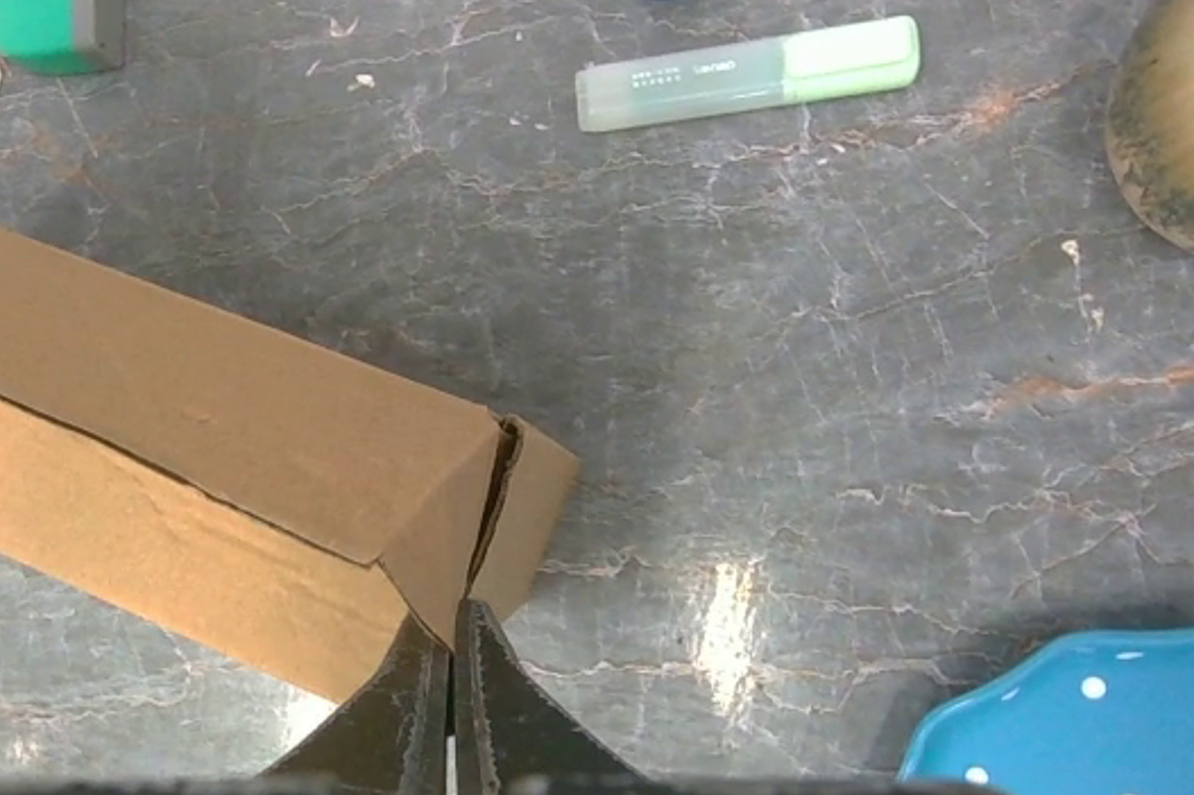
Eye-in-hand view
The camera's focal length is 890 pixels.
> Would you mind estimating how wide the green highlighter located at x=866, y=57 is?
around 2.2 cm
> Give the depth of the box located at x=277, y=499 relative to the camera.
around 14.8 cm
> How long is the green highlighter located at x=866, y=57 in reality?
around 11.6 cm
